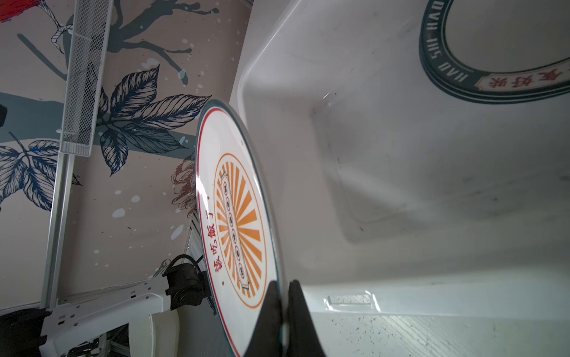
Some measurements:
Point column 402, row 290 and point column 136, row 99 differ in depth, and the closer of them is point column 402, row 290.
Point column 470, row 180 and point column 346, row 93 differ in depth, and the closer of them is point column 470, row 180.
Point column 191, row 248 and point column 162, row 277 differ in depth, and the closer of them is point column 162, row 277.
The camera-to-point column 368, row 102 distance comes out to 12.2 in.
